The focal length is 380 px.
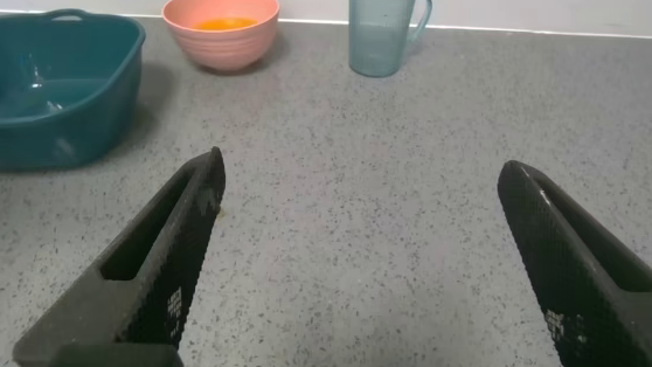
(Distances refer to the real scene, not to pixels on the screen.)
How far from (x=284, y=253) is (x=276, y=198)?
2.43 inches

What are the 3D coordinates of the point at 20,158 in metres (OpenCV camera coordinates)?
(-0.274, -0.023, 0.339)

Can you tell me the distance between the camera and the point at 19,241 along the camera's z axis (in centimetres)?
31.4

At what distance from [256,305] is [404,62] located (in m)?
0.41

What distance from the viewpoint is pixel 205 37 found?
1.445ft

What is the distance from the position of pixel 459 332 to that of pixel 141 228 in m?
0.24

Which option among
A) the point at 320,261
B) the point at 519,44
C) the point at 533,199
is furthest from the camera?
the point at 519,44

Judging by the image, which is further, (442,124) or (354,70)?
(354,70)

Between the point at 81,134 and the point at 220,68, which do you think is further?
the point at 220,68

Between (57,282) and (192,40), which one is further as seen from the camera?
(192,40)

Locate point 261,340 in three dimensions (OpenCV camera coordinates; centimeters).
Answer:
(-4.5, 10.8, 26.0)

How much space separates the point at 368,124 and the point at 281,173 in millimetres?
125

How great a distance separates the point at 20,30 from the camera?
0.44 m

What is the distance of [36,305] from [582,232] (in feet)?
1.11

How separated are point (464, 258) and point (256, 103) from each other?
0.30m

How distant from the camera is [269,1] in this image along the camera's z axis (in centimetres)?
51.8

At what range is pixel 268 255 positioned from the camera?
0.31 metres

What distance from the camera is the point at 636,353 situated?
6.6cm

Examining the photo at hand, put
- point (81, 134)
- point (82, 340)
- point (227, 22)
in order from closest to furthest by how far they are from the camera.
point (82, 340) < point (81, 134) < point (227, 22)

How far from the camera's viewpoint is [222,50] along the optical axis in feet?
1.50

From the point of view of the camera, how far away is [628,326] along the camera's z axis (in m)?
0.07

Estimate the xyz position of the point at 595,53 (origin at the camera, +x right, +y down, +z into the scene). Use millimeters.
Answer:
(419, -203, 582)

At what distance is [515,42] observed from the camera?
599mm
